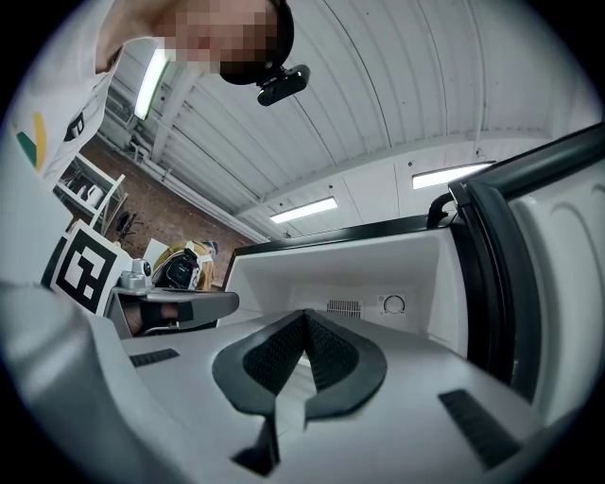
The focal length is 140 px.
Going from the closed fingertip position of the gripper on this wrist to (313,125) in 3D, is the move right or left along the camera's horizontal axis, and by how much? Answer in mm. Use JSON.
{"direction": "right", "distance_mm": 116}

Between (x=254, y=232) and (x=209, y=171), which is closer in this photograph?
(x=209, y=171)

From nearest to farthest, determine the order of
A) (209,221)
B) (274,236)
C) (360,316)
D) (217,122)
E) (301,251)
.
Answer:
(301,251) < (360,316) < (217,122) < (209,221) < (274,236)

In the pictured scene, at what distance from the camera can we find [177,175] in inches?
81.45

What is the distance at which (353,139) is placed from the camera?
4.464 ft

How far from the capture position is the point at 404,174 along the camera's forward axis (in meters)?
1.58

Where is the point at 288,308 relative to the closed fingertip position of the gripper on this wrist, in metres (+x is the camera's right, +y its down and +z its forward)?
(-0.036, 0.147, 0.294)

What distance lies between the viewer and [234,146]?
1603 millimetres

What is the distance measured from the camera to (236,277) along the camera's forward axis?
29.3 cm

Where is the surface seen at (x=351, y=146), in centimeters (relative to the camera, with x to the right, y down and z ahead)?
(55.6, -110.6, 143.8)

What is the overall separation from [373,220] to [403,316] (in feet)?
8.76

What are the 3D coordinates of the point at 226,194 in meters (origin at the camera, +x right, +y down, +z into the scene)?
(-1.485, -0.909, 2.503)

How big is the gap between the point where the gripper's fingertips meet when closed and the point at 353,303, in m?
0.26

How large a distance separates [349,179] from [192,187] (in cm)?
294.6

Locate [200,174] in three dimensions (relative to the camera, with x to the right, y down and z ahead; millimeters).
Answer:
(-1800, -1177, 2070)

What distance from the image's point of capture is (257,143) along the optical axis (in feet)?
5.08

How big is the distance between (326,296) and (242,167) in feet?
7.27

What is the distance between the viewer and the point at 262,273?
1.117 ft

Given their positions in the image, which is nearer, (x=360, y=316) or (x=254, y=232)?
(x=360, y=316)

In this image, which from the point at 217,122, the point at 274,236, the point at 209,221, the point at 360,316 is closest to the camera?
the point at 360,316

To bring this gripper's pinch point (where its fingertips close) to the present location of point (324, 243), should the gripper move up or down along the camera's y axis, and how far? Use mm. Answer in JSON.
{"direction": "up", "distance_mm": 50}

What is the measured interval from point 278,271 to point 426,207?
2.81 m

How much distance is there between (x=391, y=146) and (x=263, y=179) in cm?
181.3

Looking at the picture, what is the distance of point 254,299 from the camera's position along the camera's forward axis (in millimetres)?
318

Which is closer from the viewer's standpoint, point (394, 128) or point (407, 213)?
point (394, 128)

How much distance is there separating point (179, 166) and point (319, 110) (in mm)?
2487

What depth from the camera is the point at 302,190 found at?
196.3cm
